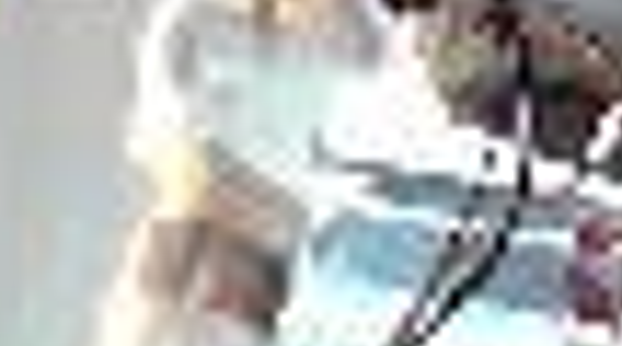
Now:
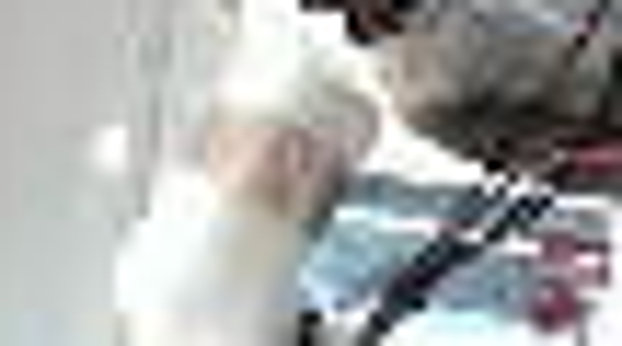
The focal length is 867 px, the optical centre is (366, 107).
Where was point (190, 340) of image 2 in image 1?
moved
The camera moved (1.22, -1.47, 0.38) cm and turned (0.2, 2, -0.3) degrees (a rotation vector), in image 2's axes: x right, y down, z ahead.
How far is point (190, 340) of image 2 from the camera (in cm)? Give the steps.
Match in image 1: it moved, so can't triangulate
Depth ≈ 41.0 cm
